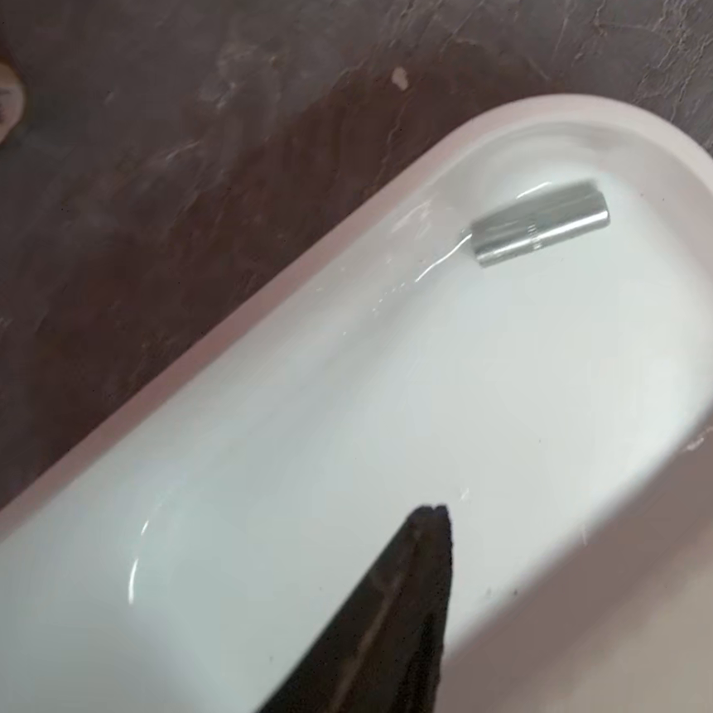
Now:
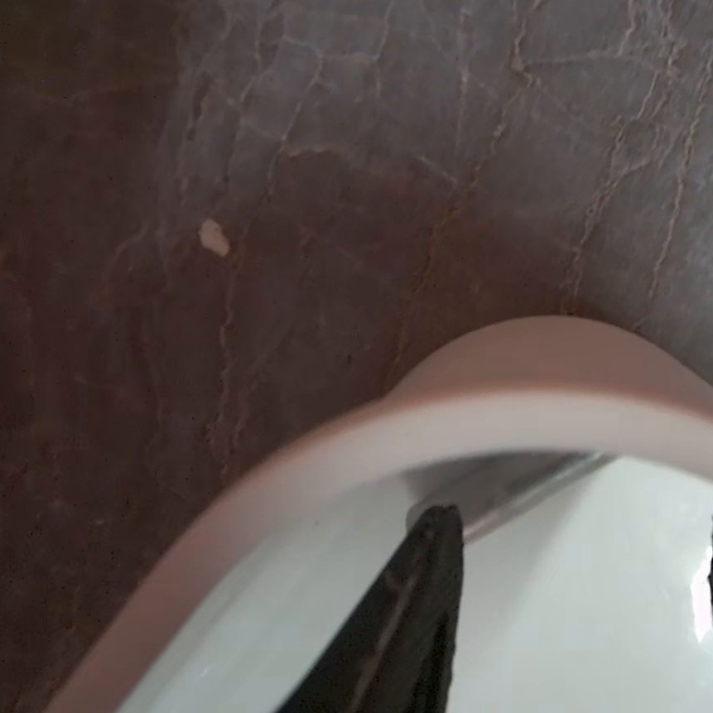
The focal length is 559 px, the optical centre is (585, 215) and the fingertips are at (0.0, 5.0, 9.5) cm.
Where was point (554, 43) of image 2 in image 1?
[618, 15]
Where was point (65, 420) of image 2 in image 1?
[279, 166]
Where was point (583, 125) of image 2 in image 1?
[626, 64]
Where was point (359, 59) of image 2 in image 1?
out of view
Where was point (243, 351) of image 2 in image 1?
[399, 150]
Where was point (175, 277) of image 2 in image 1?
[371, 95]
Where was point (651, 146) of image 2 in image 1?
[661, 85]
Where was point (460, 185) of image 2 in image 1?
[549, 81]
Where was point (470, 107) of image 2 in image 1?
[564, 39]
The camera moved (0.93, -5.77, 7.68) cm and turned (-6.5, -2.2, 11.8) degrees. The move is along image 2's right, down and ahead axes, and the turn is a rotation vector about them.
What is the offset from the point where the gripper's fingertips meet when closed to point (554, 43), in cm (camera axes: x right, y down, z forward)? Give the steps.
Match in image 1: (618, 15)
Lens distortion: small, but non-square pixels can throw off triangulation
Depth ≈ 11.3 cm
Right of the camera ≈ -0.6 cm
Down from the camera ≈ -3.3 cm
Offset = (right, down, depth) - fingertips = (-0.6, -3.3, 11.3) - (0.0, 5.0, 9.5) = (-0.6, -8.3, 1.8) cm
If I closed now, would that point be between the fingertips? no
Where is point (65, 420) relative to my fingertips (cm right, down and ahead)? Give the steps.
Match in image 1: (279, 166)
Lens distortion: small
With the camera's turn undone = (279, 166) rotated by (6.5, 2.2, -11.8) degrees = (293, 165)
Parallax in y = 165 - 420 = -255 px
Pixels from centre = 165 - 215 = -50 px
Depth = (focal length × move down - pixels from centre × move ahead) / parallax = (559 × (-5.77) - (-50) × 7.68) / (-255) = (-3225.43 - (-384)) / (-255) = -2841.43 / (-255) = 11.1 cm
Right of the camera ≈ -10.4 cm
Down from the camera ≈ 3.9 cm
Offset = (right, down, depth) - fingertips = (-10.4, 3.9, 11.1) - (0.0, 5.0, 9.5) = (-10.4, -1.1, 1.6) cm
If I closed now, would that point be between the fingertips? no
